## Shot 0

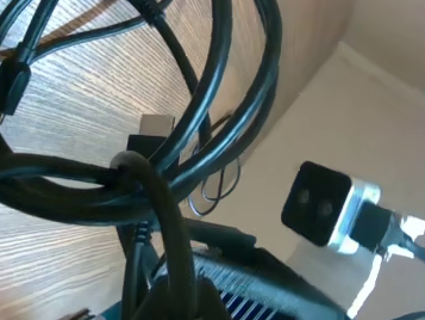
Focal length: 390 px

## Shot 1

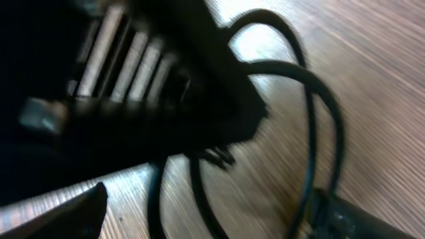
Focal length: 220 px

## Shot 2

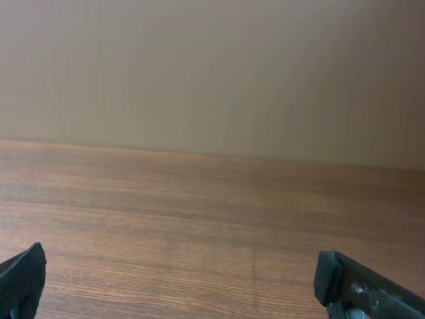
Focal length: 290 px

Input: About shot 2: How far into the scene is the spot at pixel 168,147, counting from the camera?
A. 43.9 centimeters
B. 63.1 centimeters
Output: B. 63.1 centimeters
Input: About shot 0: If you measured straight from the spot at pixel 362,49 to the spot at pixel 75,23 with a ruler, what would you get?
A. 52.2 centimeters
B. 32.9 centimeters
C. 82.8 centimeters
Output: C. 82.8 centimeters
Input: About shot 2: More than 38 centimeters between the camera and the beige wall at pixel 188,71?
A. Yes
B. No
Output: A. Yes
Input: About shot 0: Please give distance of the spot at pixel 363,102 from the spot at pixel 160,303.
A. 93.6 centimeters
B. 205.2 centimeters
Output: A. 93.6 centimeters
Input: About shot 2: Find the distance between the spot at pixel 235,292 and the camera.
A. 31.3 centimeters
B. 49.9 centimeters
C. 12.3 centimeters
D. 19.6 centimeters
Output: A. 31.3 centimeters
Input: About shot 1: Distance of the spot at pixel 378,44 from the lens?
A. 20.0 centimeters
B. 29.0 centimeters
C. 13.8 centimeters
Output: C. 13.8 centimeters
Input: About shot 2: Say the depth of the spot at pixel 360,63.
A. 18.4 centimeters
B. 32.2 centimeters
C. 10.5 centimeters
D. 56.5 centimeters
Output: D. 56.5 centimeters
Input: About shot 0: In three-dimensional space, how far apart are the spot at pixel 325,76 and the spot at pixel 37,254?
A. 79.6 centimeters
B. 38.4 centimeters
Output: A. 79.6 centimeters
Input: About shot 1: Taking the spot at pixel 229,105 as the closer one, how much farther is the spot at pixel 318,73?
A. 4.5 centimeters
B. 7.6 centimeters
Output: B. 7.6 centimeters
